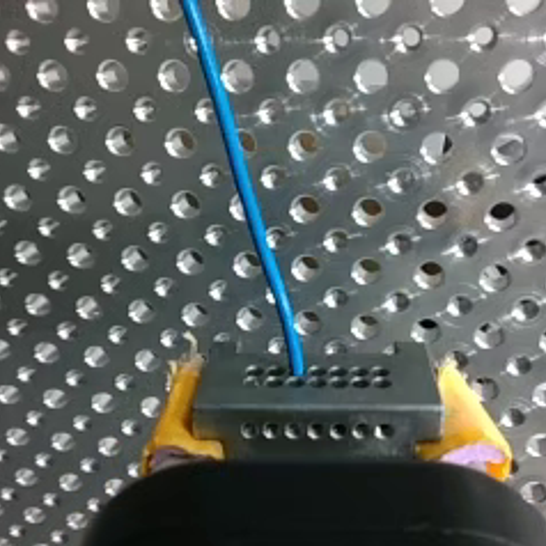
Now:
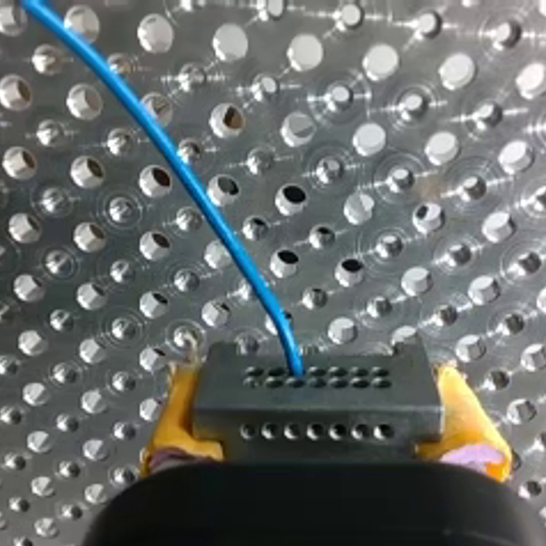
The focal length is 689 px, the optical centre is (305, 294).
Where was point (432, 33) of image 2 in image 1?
out of view
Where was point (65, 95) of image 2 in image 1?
out of view
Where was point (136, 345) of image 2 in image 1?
out of view
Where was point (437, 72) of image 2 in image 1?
out of view
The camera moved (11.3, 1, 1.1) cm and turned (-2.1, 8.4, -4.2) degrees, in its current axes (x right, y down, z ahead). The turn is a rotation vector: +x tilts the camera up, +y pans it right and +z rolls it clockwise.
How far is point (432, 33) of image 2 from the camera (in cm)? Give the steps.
Match in image 1: out of view, so can't triangulate
Estimated depth ~ 17.8 cm
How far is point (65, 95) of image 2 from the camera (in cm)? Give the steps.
Match in image 1: out of view, so can't triangulate
Estimated depth ~ 19.3 cm
